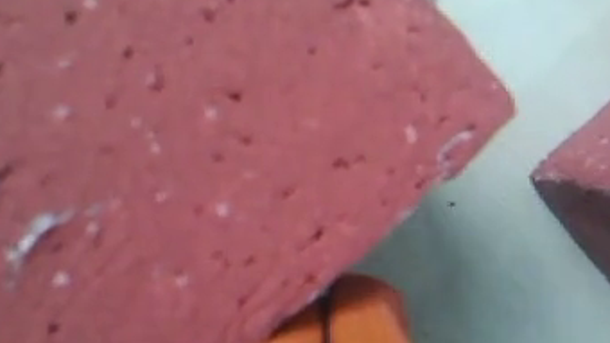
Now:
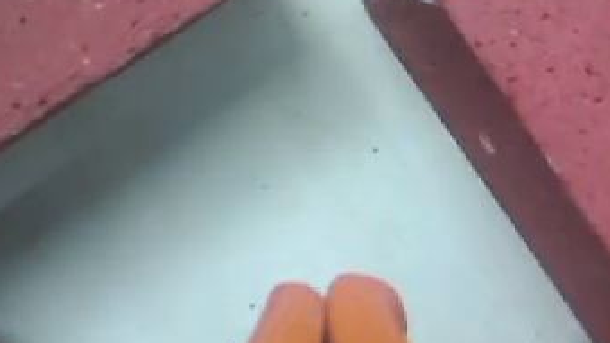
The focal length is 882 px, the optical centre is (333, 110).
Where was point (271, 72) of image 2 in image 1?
[413, 291]
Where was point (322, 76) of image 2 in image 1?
[484, 290]
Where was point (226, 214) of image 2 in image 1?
out of view
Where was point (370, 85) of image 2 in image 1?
[554, 297]
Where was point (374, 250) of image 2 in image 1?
out of view
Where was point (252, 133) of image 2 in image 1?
out of view
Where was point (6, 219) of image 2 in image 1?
out of view
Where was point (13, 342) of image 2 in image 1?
out of view
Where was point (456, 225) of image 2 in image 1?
out of view
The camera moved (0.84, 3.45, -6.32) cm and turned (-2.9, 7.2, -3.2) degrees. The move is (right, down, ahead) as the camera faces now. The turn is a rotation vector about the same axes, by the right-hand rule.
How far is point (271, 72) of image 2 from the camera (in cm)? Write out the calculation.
In image 1: (413, 291)
Lens distortion: small
Without the rotation = (413, 291) rotated by (2.9, -7.2, 3.2) degrees = (293, 245)
Parallax in y = 245 − 72 = 173 px
Pixels from centre = 245 − 110 = 135 px
Depth = (focal length × move down − pixels from centre × move ahead) ÷ parallax = (882 × 3.45 − 135 × (-6.32)) ÷ 173 = (3042.9 − (-853.2)) ÷ 173 = 3896.1 ÷ 173 = 22.5 cm
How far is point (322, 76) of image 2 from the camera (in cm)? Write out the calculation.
In image 1: (484, 290)
Lens distortion: small
Without the rotation = (484, 290) rotated by (2.9, -7.2, 3.2) degrees = (362, 247)
Parallax in y = 247 − 76 = 171 px
Pixels from centre = 247 − 110 = 137 px
Depth = (focal length × move down − pixels from centre × move ahead) ÷ parallax = (882 × 3.45 − 137 × (-6.32)) ÷ 171 = (3042.9 − (-865.84)) ÷ 171 = 3908.74 ÷ 171 = 22.9 cm
